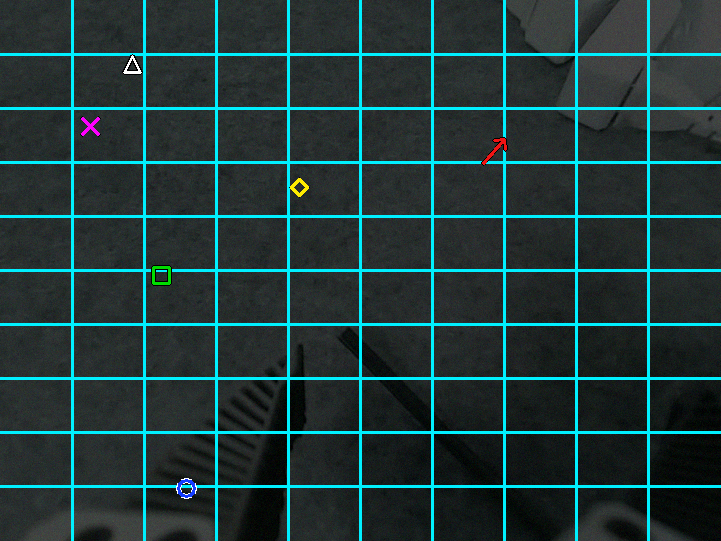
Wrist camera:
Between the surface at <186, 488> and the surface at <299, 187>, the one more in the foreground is the surface at <186, 488>.
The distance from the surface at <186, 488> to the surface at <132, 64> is 14.6 centimeters.
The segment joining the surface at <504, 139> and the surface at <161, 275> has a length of 11.5 centimeters.
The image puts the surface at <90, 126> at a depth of 16.7 centimeters.
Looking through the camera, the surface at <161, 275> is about 15.3 centimeters away.
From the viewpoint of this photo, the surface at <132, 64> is 17.3 centimeters away.
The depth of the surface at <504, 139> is 16.4 centimeters.
